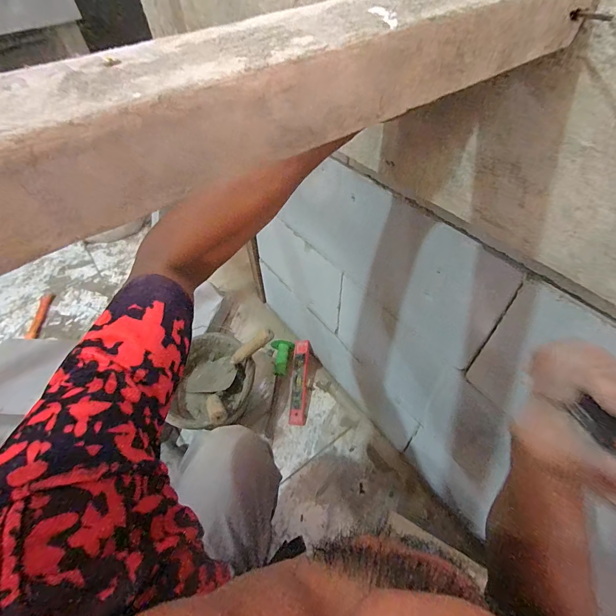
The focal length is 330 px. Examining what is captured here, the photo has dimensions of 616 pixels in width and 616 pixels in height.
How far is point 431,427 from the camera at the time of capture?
0.61 meters

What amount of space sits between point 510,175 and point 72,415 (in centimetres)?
35.8

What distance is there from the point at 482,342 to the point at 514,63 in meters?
0.31

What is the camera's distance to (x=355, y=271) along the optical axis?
58.2cm

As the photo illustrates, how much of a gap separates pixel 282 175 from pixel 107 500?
0.26 metres

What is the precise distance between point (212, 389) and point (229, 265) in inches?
19.91

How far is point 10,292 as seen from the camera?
1.17m

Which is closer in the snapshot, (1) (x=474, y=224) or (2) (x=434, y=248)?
(1) (x=474, y=224)

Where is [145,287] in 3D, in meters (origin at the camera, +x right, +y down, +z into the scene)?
(-0.141, -0.017, 0.290)

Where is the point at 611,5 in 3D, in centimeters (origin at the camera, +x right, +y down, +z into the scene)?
(16.9, -16.8, 18.6)

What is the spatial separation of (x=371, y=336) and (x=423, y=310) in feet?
0.57

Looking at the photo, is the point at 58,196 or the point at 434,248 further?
the point at 434,248

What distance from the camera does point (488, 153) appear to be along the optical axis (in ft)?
0.90

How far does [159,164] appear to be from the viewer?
10.8 cm

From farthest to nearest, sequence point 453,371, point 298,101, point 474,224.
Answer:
1. point 453,371
2. point 474,224
3. point 298,101

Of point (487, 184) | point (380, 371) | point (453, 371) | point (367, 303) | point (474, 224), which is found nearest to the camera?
point (487, 184)

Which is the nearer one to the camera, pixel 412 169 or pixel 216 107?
pixel 216 107

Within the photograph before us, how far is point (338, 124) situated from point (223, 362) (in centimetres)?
77.7

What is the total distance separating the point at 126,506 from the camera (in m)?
0.19

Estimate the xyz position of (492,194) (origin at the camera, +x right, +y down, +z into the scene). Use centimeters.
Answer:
(16.0, -9.8, 28.9)

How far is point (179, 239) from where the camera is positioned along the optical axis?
30.7 cm

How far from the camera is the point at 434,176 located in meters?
0.33

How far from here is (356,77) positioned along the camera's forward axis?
129 mm
